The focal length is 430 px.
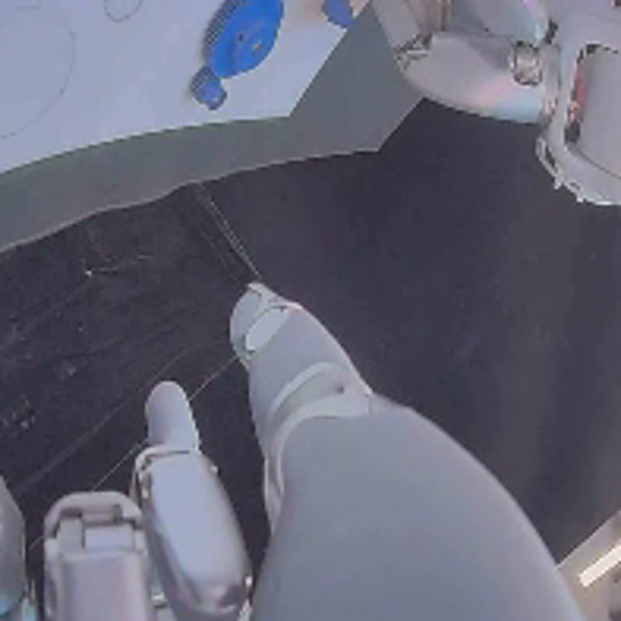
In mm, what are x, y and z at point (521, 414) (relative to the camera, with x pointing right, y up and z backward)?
(546, -188, -1012)

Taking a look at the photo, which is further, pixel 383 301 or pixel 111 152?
pixel 383 301

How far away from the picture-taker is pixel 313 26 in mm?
360

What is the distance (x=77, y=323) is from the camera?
2.418 feet

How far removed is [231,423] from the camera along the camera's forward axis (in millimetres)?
839

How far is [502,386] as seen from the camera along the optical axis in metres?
1.01

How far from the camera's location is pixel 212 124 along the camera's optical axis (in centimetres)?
37.0

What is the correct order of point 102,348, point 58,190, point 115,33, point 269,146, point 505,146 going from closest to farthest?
point 115,33
point 58,190
point 269,146
point 102,348
point 505,146

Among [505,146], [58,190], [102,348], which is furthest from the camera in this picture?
[505,146]

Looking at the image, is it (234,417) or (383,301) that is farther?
(383,301)

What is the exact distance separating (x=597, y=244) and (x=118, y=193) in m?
1.03

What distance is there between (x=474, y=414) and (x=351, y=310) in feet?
1.23

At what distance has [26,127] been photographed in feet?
0.68

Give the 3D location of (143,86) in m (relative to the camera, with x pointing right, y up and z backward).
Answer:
(-0.106, 0.124, -0.265)

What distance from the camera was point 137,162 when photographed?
1.062 feet

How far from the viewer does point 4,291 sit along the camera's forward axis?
2.225 ft

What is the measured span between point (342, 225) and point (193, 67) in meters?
0.76

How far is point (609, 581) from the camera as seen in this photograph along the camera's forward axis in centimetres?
221.6

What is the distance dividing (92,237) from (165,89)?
25.83 inches

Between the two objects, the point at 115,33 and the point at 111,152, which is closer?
the point at 115,33

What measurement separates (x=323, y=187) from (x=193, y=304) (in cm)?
37.6

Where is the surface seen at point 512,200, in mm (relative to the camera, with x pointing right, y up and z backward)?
(463, 226, -951)

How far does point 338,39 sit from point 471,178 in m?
0.65
